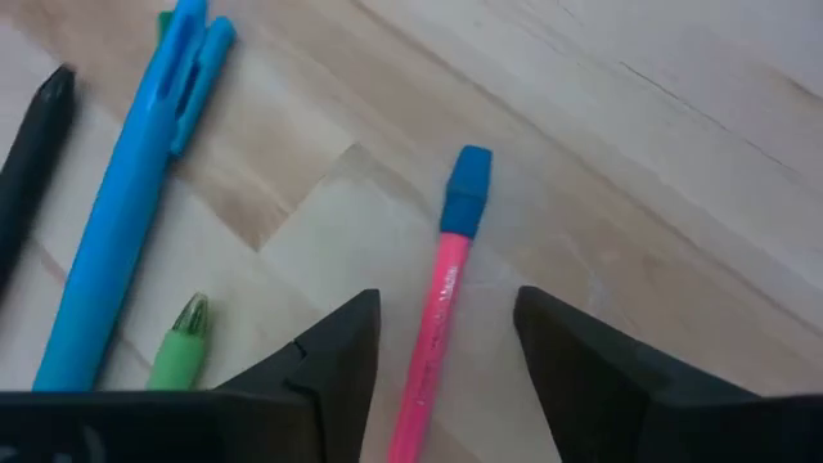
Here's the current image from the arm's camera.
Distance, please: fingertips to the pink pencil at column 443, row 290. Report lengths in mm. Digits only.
8
